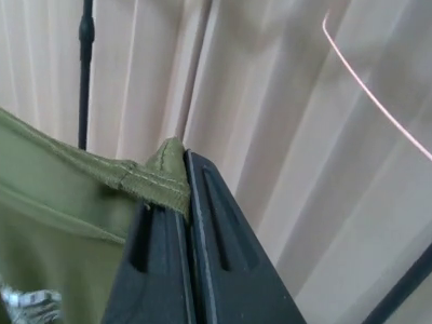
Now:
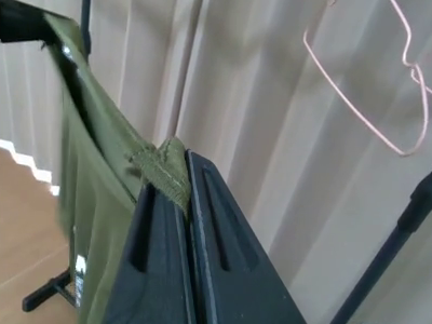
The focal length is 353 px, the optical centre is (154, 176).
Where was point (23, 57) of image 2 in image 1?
[26, 42]
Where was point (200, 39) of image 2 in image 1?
[213, 25]
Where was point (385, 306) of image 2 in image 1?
[404, 311]
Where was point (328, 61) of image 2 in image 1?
[355, 51]
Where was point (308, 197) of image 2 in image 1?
[326, 196]
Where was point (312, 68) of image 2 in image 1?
[337, 58]
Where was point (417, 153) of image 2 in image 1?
out of view
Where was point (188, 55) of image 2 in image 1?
[200, 42]
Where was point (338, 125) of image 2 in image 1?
[363, 121]
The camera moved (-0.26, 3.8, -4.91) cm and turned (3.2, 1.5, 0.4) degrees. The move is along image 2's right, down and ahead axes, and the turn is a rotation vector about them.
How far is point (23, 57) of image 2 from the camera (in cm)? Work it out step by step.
In image 1: (26, 42)
Lens distortion: small
Without the rotation = (26, 42) rotated by (-3.2, -1.5, -0.4) degrees = (17, 64)
Parallax in y = 64 − 57 = 7 px, too small to triangulate
Depth ≈ 126.7 cm
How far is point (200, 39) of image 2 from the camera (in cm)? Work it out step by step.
In image 1: (213, 25)
Lens distortion: small
Without the rotation = (213, 25) rotated by (-3.2, -1.5, -0.4) degrees = (201, 48)
Parallax in y = 48 − 39 = 9 px, too small to triangulate
Depth ≈ 83.6 cm
